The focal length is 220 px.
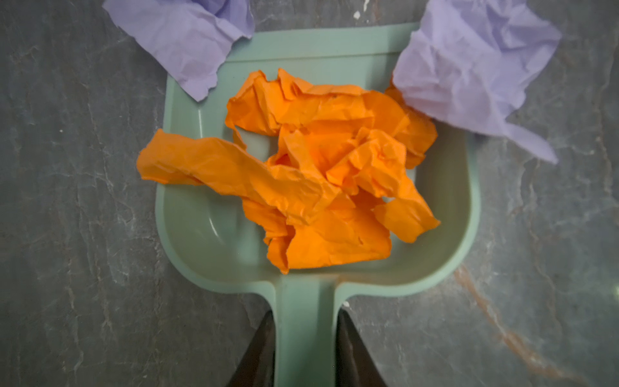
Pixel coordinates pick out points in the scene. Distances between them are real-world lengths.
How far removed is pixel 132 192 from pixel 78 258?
53 millimetres

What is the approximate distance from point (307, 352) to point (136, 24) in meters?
0.162

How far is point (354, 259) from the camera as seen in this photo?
96mm

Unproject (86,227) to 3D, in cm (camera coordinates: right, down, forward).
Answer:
(-14.0, 1.8, 13.7)

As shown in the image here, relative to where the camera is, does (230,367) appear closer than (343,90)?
No

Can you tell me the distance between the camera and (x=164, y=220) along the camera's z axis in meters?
0.098

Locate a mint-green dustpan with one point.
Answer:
(207,234)

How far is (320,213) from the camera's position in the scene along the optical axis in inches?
3.61

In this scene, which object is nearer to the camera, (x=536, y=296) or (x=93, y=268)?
(x=536, y=296)

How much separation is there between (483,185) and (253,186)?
117mm

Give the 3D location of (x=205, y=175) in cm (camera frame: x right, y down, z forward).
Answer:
(-4.4, -0.8, 9.3)

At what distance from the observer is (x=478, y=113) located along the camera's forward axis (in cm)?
8.1

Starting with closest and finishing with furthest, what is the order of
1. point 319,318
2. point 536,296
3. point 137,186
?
point 319,318 < point 536,296 < point 137,186

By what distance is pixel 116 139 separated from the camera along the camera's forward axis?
13.7 centimetres

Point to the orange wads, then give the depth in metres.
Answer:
(318,174), 0.088 metres

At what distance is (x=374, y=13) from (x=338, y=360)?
162 mm

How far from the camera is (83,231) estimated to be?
137 millimetres

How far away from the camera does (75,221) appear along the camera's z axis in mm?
138

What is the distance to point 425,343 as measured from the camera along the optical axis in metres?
0.113
